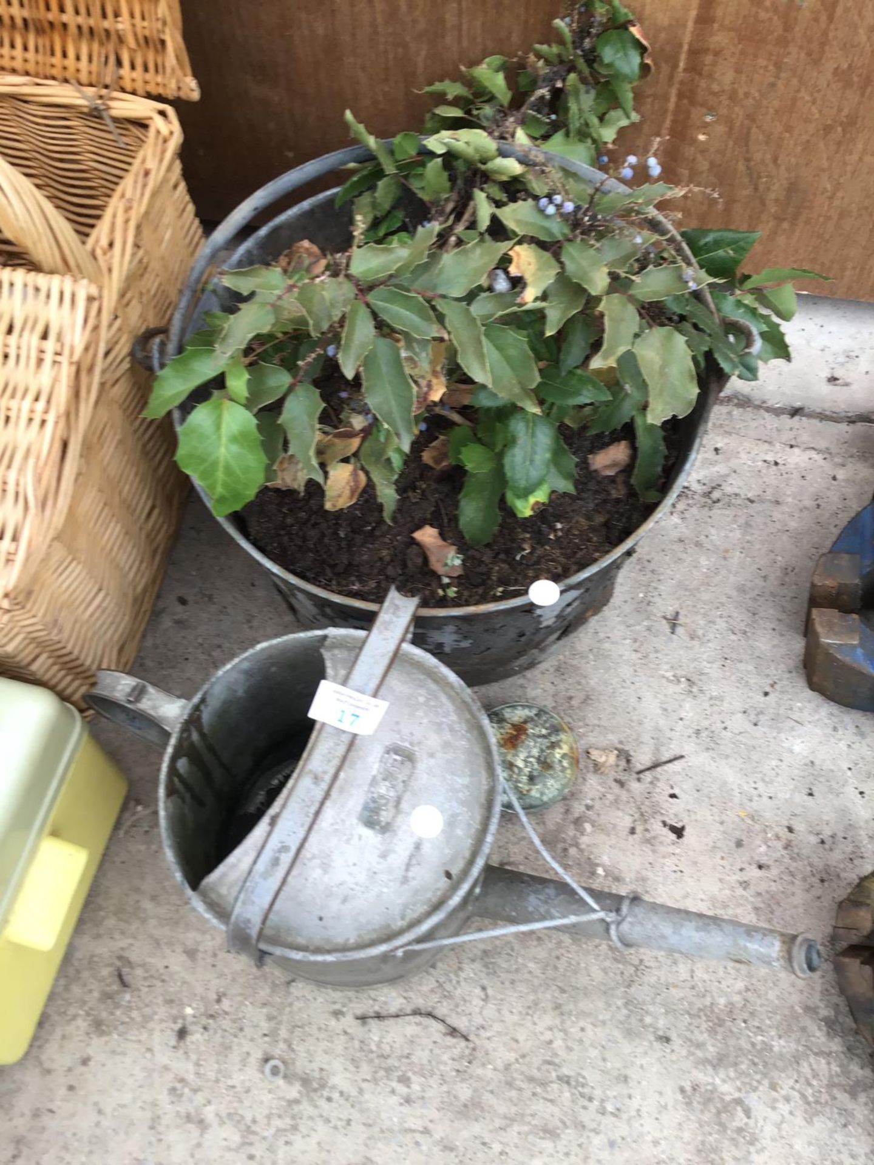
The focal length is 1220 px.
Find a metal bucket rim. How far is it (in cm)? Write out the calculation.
Position in the image: (496, 605)
Opposite edges: (193, 269), (669, 507)
Apparent size = sqrt((669 - 193)**2 + (507 - 269)**2) = 532 px
Physical size ~ 37.0 cm
Depth = focal length * physical size / apparent size = 1220 * 37.0 / 532 = 84.8 cm
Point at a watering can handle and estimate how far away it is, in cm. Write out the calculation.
Position in the image: (311, 783)
Opposite edges: (231, 947), (402, 597)
Apparent size = sqrt((402 - 231)**2 + (947 - 597)**2) = 390 px
Physical size ~ 22.1 cm
Depth = focal length * physical size / apparent size = 1220 * 22.1 / 390 = 69.1 cm
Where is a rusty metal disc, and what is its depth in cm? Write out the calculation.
Position in the image: (534, 754)
Opposite edges: (516, 704), (553, 804)
Apparent size = sqrt((553 - 516)**2 + (804 - 704)**2) = 107 px
Physical size ~ 8.8 cm
Depth = focal length * physical size / apparent size = 1220 * 8.8 / 107 = 100.3 cm
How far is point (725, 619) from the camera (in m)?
1.09
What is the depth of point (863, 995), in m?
0.89
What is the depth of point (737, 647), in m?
1.07
